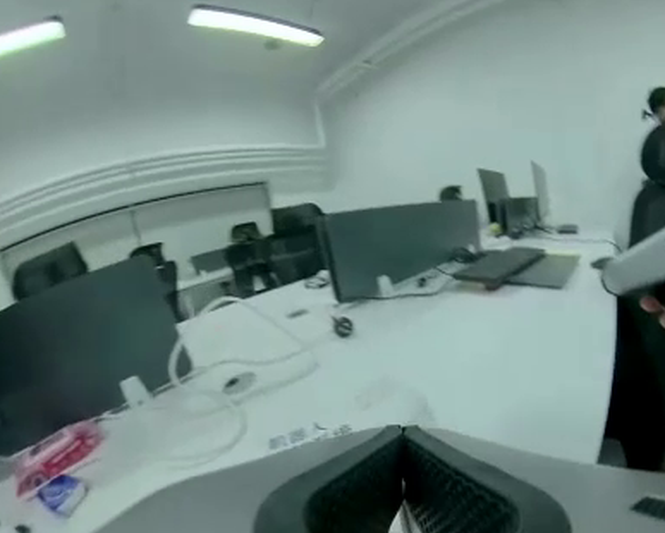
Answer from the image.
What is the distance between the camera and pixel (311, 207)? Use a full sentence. Seen from the camera, pixel (311, 207) lies at a depth of 1645mm.
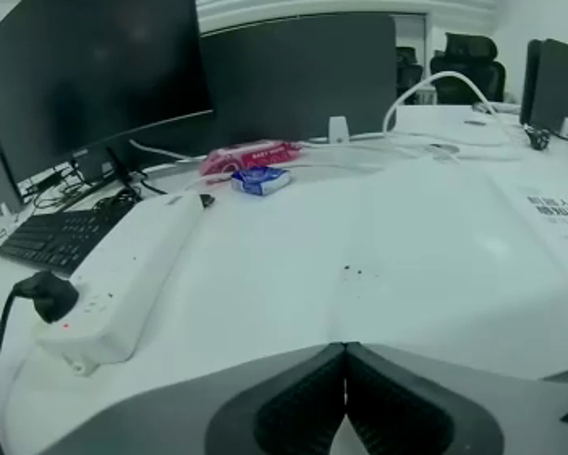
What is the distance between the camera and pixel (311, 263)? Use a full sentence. Seen from the camera, pixel (311, 263) lies at a depth of 197mm.
